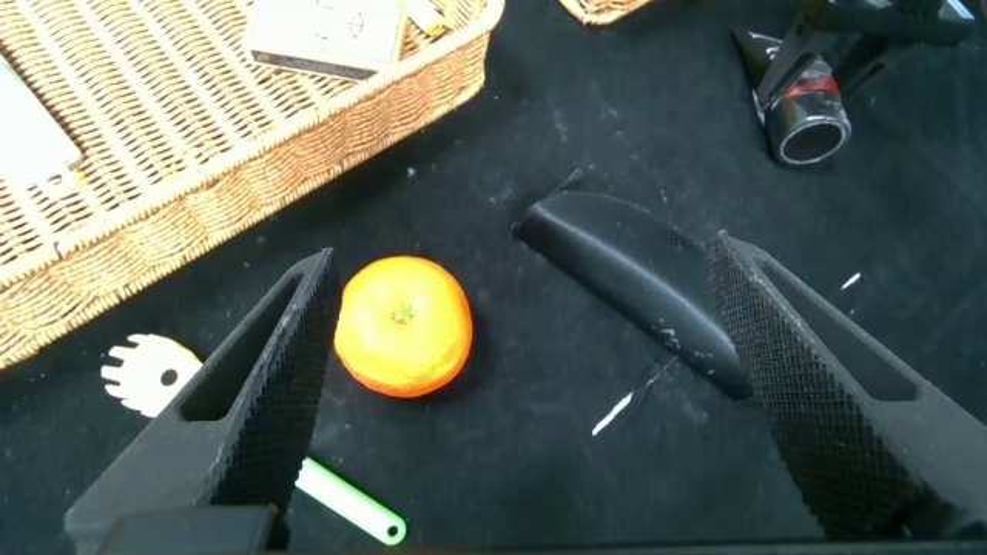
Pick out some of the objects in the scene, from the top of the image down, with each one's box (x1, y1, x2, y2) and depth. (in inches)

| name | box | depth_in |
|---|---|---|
| wicker basket | [0, 0, 504, 367] | 12.0 |
| small cardboard box | [245, 0, 407, 80] | 12.8 |
| black plastic object | [515, 191, 751, 399] | 11.5 |
| black plastic object | [711, 233, 987, 540] | 2.8 |
| black plastic object | [65, 250, 339, 553] | 2.7 |
| orange tangerine | [335, 256, 473, 398] | 9.7 |

